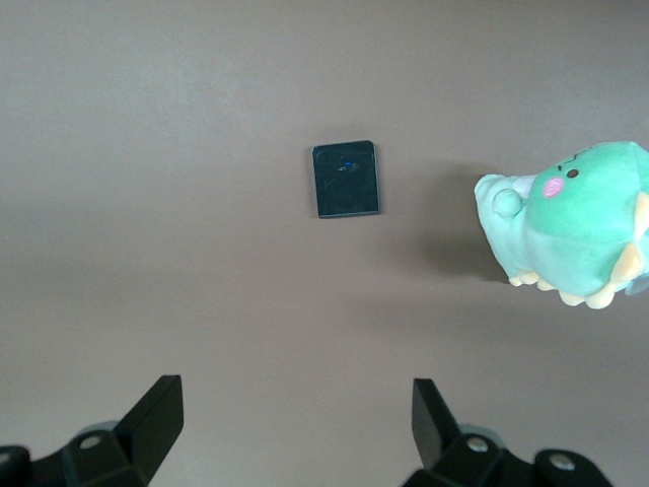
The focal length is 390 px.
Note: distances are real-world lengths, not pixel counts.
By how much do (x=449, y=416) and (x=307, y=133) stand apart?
15.28 inches

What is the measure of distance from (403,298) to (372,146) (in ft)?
0.621

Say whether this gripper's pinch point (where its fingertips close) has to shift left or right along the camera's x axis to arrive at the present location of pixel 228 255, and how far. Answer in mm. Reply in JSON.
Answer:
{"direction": "left", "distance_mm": 112}

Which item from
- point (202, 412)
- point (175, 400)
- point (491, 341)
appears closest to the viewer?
point (175, 400)

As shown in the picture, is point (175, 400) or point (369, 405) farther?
point (369, 405)

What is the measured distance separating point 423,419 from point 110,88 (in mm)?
498

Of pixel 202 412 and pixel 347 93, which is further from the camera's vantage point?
pixel 202 412

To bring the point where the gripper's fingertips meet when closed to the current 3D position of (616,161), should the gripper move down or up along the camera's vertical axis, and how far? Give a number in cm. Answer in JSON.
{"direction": "up", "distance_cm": 12.2}

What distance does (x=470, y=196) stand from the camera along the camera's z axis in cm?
46.2

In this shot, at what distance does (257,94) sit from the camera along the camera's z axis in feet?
1.479

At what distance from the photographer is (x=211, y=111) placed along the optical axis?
0.457m

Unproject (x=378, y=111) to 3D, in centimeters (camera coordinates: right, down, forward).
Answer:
(5.9, -15.3, 44.8)

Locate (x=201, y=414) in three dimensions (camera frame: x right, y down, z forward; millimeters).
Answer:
(-173, 233, 538)

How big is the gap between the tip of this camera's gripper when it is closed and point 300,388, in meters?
0.382

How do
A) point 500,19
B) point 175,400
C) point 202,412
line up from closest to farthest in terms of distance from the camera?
1. point 175,400
2. point 500,19
3. point 202,412

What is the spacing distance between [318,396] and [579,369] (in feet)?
1.107

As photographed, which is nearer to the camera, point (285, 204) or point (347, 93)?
point (347, 93)

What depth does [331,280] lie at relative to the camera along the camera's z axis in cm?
49.1

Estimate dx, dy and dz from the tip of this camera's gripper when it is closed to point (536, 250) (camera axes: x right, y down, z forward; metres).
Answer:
(0.191, -0.055, 0.171)

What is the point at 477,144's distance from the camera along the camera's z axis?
44.9 centimetres

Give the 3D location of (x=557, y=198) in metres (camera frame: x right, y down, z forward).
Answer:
(0.182, -0.037, 0.308)

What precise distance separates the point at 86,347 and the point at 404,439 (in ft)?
1.468

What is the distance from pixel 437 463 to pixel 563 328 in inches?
18.70

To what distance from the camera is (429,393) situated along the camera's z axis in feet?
0.430

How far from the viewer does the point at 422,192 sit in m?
0.464

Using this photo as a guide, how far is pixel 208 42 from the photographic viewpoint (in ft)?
1.450

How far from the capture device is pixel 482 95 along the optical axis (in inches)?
17.27
